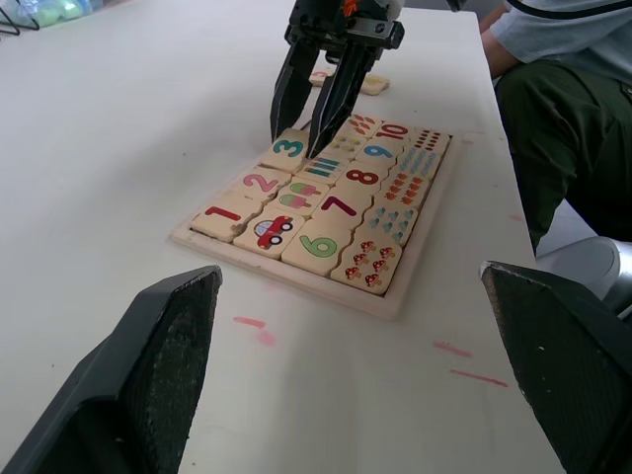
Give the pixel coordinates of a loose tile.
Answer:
[373,85]

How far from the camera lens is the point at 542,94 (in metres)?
0.659

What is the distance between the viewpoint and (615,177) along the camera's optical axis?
2.157ft

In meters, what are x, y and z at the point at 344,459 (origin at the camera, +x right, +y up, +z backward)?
(0.009, -0.077, -0.133)

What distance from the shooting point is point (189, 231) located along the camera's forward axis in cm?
21.6

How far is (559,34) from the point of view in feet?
2.410

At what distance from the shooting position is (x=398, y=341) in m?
0.170

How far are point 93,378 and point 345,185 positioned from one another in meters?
0.207

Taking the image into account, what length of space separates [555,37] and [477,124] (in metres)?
0.589

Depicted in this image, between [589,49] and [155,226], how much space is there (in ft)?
2.979

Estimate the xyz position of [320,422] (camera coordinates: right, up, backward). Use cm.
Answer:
(0.1, -6.8, -14.2)

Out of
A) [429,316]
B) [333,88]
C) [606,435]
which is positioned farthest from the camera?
[333,88]

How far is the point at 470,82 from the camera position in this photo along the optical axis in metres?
0.425

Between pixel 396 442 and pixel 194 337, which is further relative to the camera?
pixel 396 442

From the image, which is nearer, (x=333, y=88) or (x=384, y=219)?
(x=384, y=219)

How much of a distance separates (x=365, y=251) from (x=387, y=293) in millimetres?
28

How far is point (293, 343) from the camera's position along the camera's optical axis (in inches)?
6.57

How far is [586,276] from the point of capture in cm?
37.3

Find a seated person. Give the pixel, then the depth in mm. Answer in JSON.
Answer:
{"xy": [563, 100], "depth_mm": 640}
